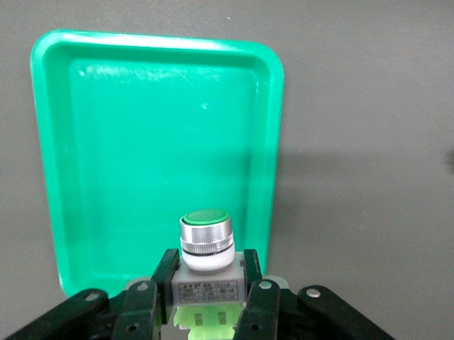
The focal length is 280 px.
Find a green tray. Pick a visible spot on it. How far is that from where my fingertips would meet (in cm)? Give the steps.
Where the fingertips would meet: pixel (211, 276), depth ≈ 16.4 cm
Green tray: pixel (158, 127), depth ≈ 32.9 cm
Ahead = object depth - fingertip depth = 32.9 - 16.4 = 16.5 cm
Right of the fingertips ≈ -7.4 cm
Down from the fingertips ≈ -11.7 cm
Distance = sqrt(ahead^2 + right^2 + down^2) = sqrt(16.5^2 + (-7.4)^2 + (-11.7)^2) = 21.5 cm
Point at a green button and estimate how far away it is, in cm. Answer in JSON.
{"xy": [207, 216], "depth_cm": 15.0}
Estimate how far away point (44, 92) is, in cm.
28.5
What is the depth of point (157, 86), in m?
0.32
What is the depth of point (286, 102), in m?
0.33
